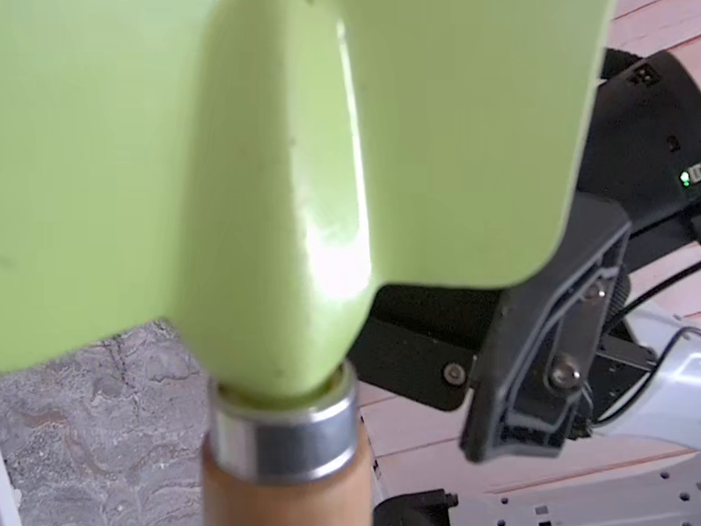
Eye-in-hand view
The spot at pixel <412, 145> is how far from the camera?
The camera is 6.1cm from the spot at pixel <412, 145>.

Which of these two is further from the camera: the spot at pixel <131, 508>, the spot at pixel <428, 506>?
The spot at pixel <428, 506>.

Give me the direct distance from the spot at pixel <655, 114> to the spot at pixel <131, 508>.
Estimated: 33.0cm.

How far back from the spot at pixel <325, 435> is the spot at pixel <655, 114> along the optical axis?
It's 16.0cm deeper.

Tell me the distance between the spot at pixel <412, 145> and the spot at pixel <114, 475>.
Looks like 33.9cm.

